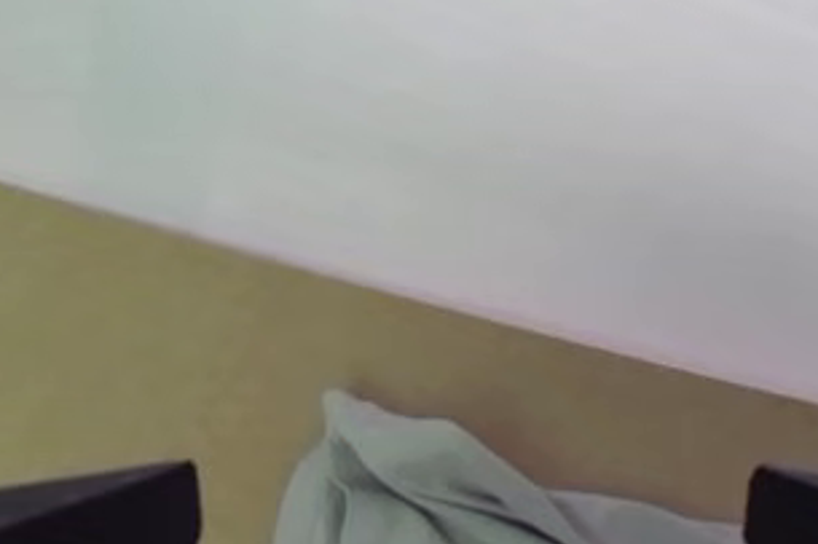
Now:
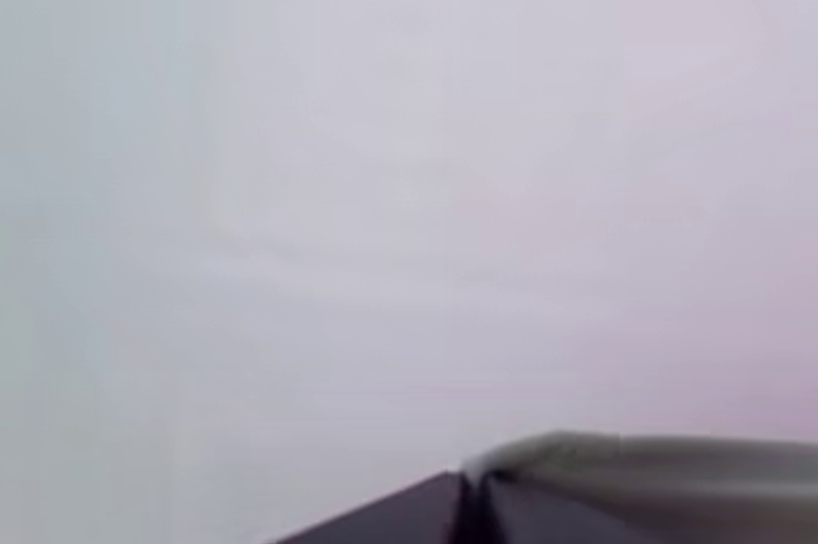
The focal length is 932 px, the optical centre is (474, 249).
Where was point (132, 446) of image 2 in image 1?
[159, 19]
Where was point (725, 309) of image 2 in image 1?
out of view
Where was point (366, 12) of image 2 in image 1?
out of view
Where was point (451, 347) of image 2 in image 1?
out of view
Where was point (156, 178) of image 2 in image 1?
out of view
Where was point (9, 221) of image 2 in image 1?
out of view
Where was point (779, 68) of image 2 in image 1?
out of view
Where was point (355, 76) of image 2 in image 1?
out of view
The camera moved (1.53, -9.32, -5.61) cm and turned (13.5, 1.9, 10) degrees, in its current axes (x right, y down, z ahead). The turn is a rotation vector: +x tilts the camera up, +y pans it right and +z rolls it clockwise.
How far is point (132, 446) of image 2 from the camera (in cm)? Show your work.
Same point in image 1: (159, 19)
Lens distortion: too large to triangulate
Estimated depth ≈ 49.1 cm
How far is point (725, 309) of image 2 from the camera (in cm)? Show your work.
Same point in image 1: out of view, so can't triangulate
Estimated depth ≈ 50.5 cm
